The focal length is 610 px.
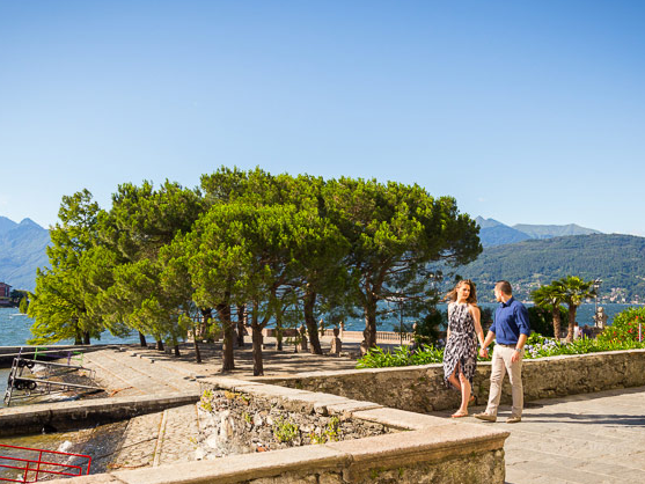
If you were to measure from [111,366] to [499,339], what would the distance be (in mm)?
27266

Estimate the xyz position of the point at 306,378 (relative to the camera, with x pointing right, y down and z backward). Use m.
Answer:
(-0.19, 1.58, -6.97)

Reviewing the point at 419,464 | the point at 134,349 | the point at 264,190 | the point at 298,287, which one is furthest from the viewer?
the point at 134,349

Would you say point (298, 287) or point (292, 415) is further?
point (298, 287)

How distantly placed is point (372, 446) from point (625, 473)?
8.63ft

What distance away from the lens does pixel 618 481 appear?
461cm

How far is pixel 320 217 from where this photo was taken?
1066 inches

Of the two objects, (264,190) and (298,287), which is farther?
(264,190)

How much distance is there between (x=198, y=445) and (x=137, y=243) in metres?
22.7

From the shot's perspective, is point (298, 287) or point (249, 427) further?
point (298, 287)

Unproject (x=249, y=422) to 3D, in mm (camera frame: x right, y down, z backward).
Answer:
(-767, 1896, -6319)

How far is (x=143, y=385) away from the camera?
2313 centimetres

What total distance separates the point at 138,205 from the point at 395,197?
12396 millimetres

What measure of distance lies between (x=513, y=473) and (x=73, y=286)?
35.9m

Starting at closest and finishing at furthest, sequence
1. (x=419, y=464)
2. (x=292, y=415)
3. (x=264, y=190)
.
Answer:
(x=419, y=464)
(x=292, y=415)
(x=264, y=190)

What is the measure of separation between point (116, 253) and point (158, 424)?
18.0 meters

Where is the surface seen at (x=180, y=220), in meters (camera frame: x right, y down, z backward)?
(-6.68, -0.98, -28.67)

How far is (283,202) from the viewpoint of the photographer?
29.5 metres

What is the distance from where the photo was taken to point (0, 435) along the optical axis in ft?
60.7

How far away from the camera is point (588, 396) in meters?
9.27

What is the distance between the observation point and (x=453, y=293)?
8.07 metres

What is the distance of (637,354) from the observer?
10.5m

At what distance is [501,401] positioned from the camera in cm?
877
